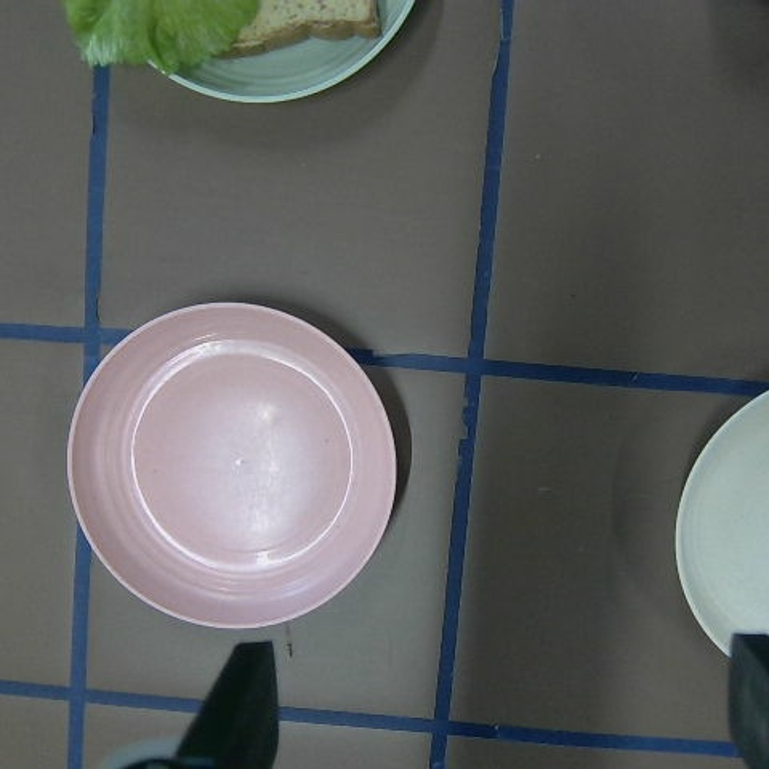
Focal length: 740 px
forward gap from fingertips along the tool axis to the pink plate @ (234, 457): 316 millimeters
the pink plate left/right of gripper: Left
